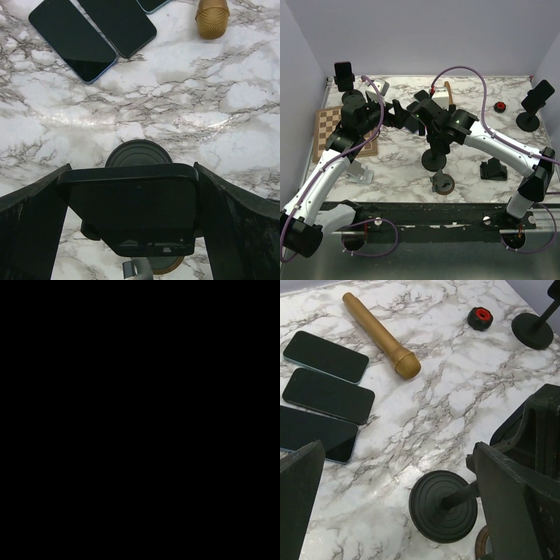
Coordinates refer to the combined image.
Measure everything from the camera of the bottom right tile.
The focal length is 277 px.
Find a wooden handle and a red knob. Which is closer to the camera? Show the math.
Wooden handle: pixel (381, 334), depth ~ 53.7 cm
Red knob: pixel (480, 317), depth ~ 64.9 cm
Compare the depths: 53.7 < 64.9
Closer: wooden handle
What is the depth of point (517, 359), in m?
0.648
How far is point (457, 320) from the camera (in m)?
0.658
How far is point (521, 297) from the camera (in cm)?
76.9
